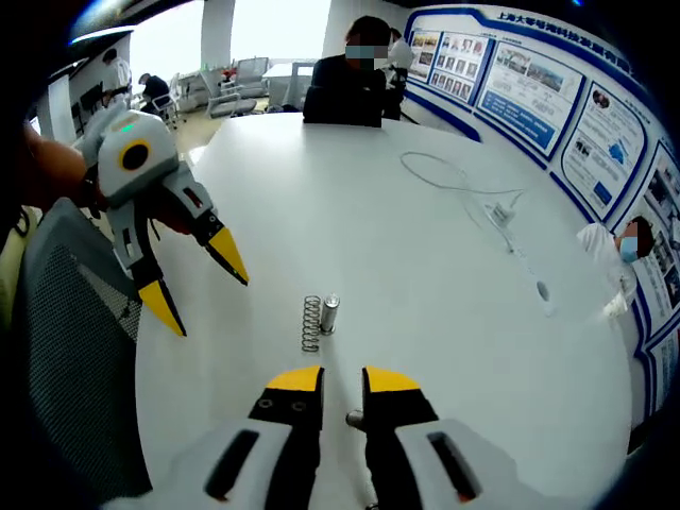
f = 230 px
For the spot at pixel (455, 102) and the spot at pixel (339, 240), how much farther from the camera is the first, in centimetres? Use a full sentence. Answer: The depth of the spot at pixel (455, 102) exceeds that of the spot at pixel (339, 240) by 187.3cm.
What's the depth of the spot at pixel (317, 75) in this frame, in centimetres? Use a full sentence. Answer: The distance from the camera to the spot at pixel (317, 75) is 77.5cm.
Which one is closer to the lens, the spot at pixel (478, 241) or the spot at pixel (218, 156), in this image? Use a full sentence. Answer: Of the spot at pixel (478, 241) and the spot at pixel (218, 156), the one in front from the camera's view is the spot at pixel (478, 241).
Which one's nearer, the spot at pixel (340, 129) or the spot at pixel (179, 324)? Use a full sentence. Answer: Comparing the spot at pixel (340, 129) and the spot at pixel (179, 324), the smaller distance from the camera belongs to the spot at pixel (179, 324).
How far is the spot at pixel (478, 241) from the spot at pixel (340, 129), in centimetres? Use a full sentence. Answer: A string stretched from the spot at pixel (478, 241) to the spot at pixel (340, 129) would measure 44.3cm.
